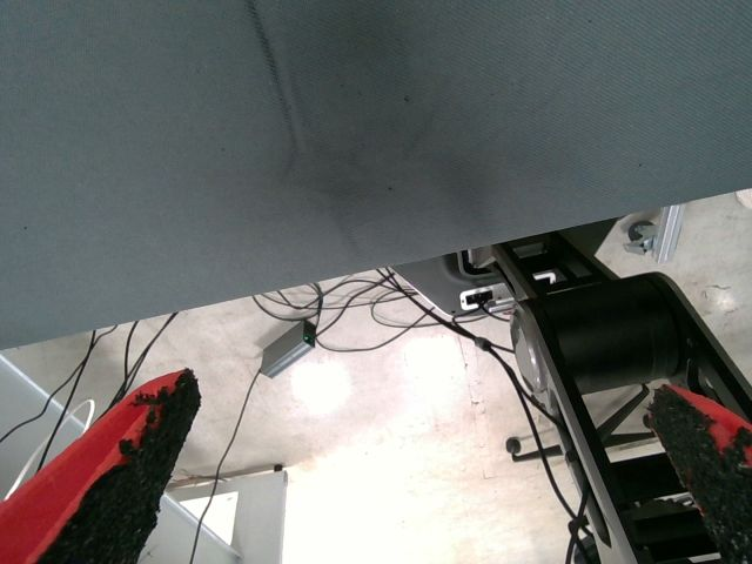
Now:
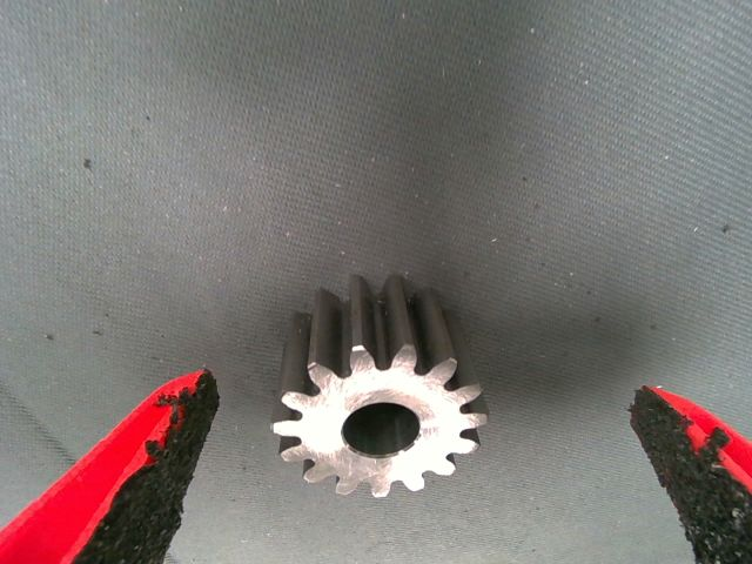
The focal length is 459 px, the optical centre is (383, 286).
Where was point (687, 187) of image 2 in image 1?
out of view
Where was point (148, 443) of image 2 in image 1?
on the gripper
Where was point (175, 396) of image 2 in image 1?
on the gripper
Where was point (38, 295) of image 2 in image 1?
out of view
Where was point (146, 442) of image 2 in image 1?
on the gripper
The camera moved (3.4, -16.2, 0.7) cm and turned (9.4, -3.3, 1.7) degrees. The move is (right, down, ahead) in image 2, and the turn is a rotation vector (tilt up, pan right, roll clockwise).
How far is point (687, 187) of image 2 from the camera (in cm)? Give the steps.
Match in image 1: out of view, so can't triangulate
Estimated depth ≈ 9.3 cm
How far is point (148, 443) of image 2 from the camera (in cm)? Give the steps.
Match in image 1: it moves with the camera, so can't triangulate
Estimated depth ≈ 7.1 cm
